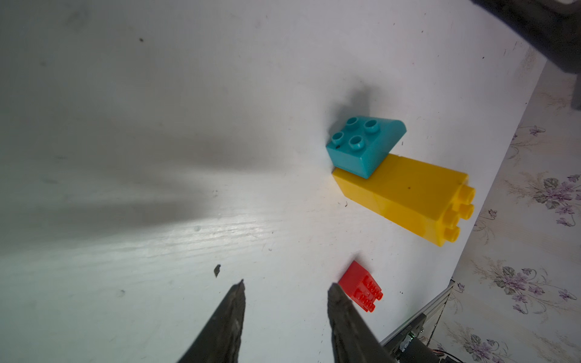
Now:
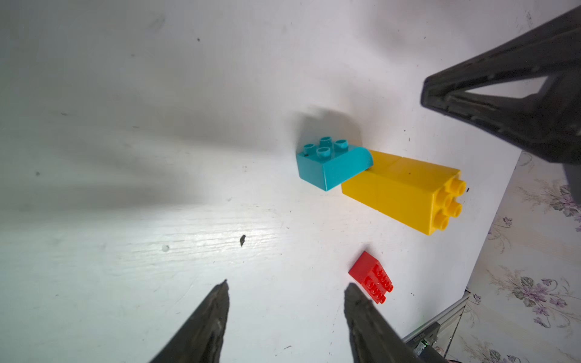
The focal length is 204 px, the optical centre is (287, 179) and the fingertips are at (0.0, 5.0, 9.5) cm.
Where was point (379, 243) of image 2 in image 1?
[369, 251]
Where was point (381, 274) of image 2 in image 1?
[371, 285]
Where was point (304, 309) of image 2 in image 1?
[290, 326]
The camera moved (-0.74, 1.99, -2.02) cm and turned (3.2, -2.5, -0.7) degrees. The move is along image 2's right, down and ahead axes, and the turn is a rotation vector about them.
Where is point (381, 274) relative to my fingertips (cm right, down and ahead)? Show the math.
In image 1: (371, 285)
Lens distortion: small
Corrected for the turn = (371, 285) rotated by (-3.2, 2.5, 0.7) degrees = (383, 303)
Parallax in y = 303 - 274 = 29 px
Pixels from centre = 303 - 179 = 124 px
Depth = (focal length × move down - pixels from centre × move ahead) / parallax = (204 × 1.99 - 124 × (-2.02)) / 29 = (405.96 - (-250.48)) / 29 = 656.44 / 29 = 22.6 cm
Right of the camera ≈ 10.4 cm
Down from the camera ≈ 10.0 cm
Offset = (right, down, depth) - fingertips = (10.4, 10.0, 22.6) - (0.0, 5.0, 9.5) = (10.4, 5.0, 13.1) cm
If I closed now, would that point be between the fingertips? no
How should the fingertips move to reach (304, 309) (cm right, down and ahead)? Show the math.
In image 1: (290, 326)
Lens distortion: small
Corrected for the turn = (290, 326) rotated by (-3.2, 2.5, 0.7) degrees = (297, 344)
Parallax in y = 344 - 309 = 35 px
Pixels from centre = 344 - 179 = 165 px
Depth = (focal length × move down - pixels from centre × move ahead) / parallax = (204 × 1.99 - 165 × (-2.02)) / 35 = (405.96 - (-333.3)) / 35 = 739.26 / 35 = 21.1 cm
Right of the camera ≈ 1.8 cm
Down from the camera ≈ 12.6 cm
Offset = (right, down, depth) - fingertips = (1.8, 12.6, 21.1) - (0.0, 5.0, 9.5) = (1.8, 7.6, 11.6) cm
If I closed now, would that point be between the fingertips? no
